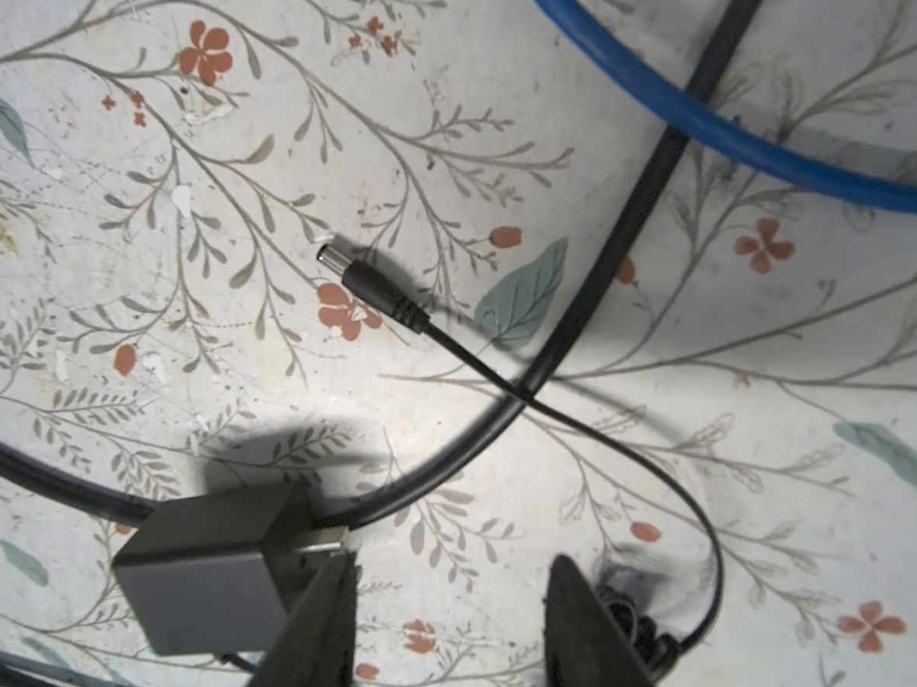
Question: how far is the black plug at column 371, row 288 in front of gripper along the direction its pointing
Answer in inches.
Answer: 2.5 inches

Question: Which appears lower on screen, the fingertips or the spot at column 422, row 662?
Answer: the spot at column 422, row 662

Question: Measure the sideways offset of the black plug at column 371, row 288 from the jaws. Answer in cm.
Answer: 2.0 centimetres to the left

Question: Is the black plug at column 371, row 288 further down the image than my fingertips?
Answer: no

